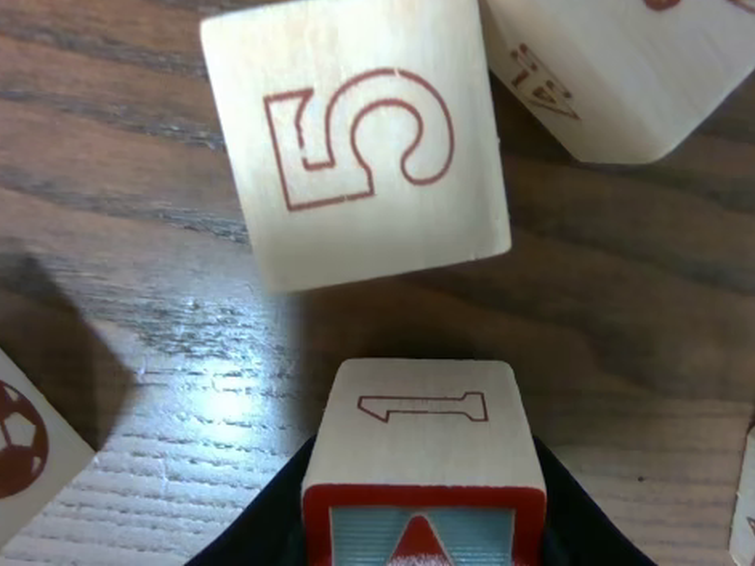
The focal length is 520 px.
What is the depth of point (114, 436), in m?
0.095
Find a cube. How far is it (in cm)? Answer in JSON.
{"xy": [619, 60], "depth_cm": 5.5}
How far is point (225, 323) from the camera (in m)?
0.091
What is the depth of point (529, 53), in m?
0.060
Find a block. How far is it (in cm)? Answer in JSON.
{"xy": [348, 71], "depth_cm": 5.3}
